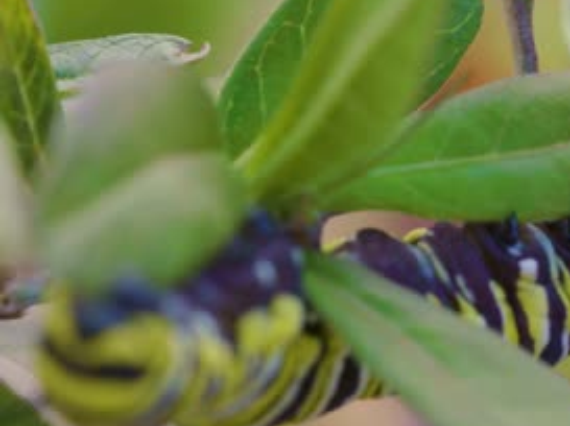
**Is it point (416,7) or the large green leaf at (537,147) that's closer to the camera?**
point (416,7)

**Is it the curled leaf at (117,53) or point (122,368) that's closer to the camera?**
point (122,368)

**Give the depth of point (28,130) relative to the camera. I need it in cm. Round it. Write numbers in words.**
fourteen centimetres

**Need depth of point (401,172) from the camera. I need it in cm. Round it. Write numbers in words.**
thirteen centimetres

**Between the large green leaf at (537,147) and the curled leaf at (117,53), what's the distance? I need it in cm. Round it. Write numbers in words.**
four centimetres

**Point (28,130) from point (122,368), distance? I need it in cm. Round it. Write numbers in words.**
three centimetres

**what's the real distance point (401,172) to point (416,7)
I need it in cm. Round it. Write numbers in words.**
two centimetres

